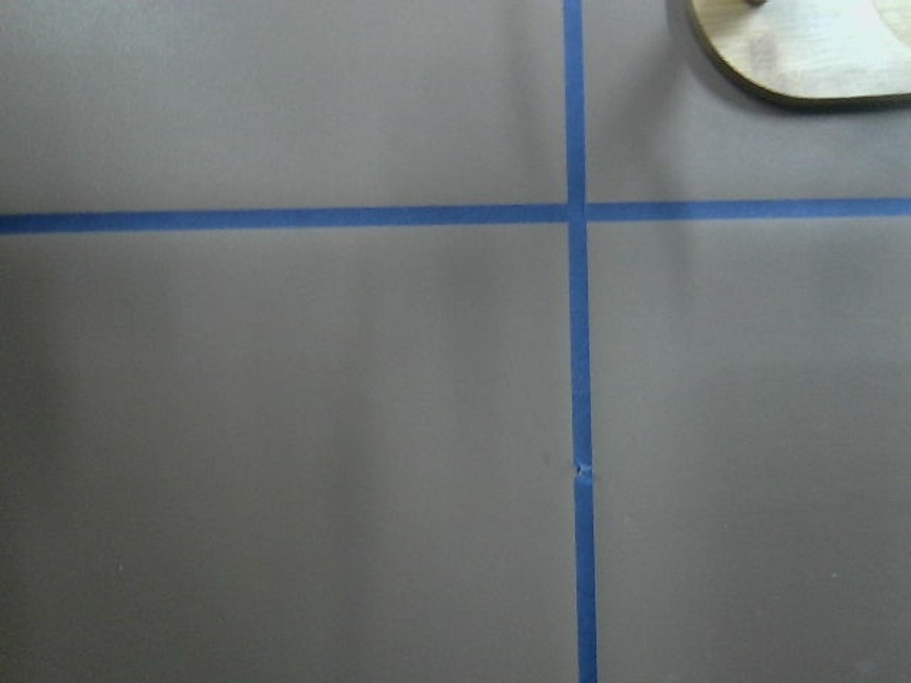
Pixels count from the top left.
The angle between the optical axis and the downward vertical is 2°.
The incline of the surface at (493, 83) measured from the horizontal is 0°.
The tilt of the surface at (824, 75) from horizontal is 1°.
